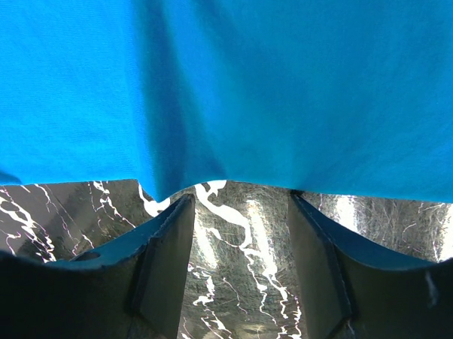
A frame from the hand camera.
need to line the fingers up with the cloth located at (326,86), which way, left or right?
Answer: Right.
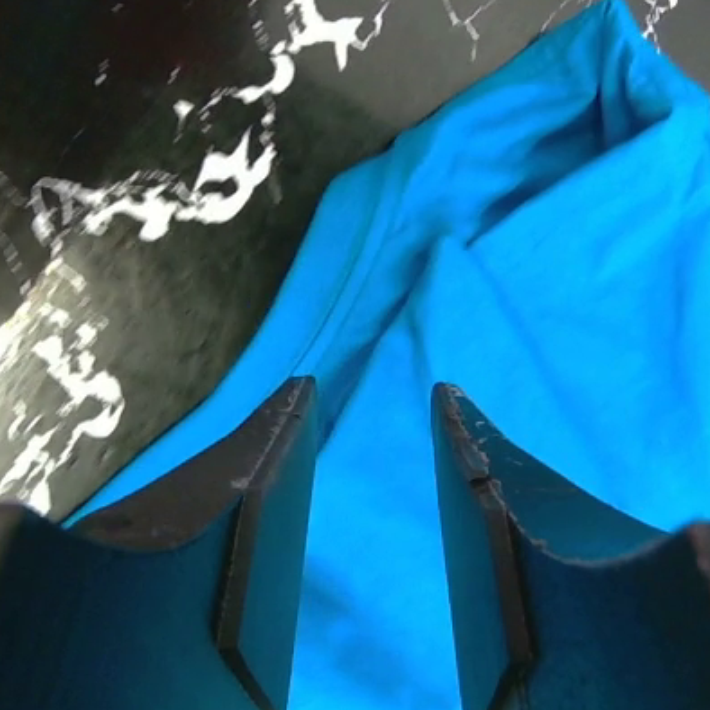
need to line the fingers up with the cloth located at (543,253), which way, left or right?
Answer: Right.
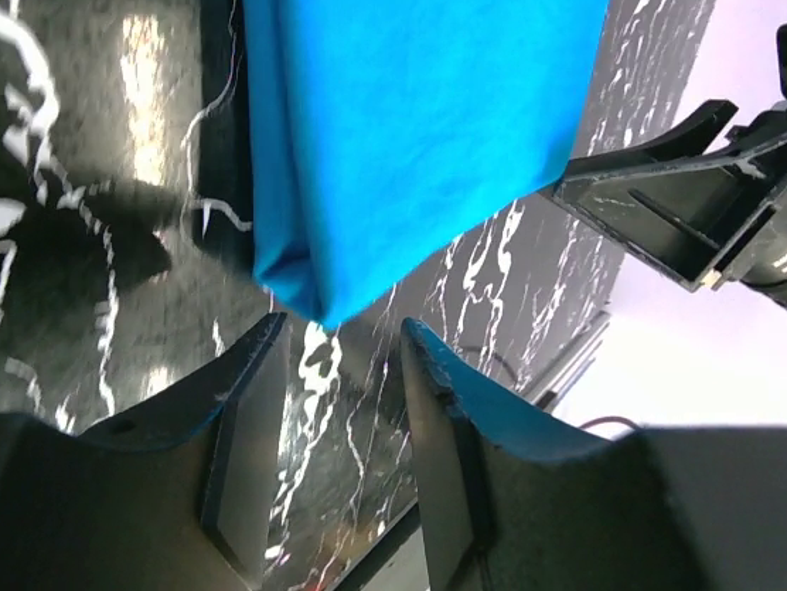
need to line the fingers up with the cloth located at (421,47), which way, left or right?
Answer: Right.
